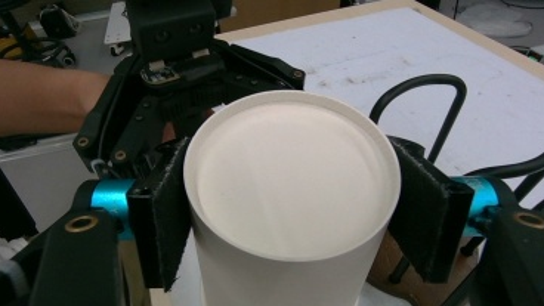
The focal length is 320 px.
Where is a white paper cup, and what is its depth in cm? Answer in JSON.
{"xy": [291, 167], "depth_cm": 8.8}
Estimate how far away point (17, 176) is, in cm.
114.9
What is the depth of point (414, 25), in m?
0.545
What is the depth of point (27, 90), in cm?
26.6
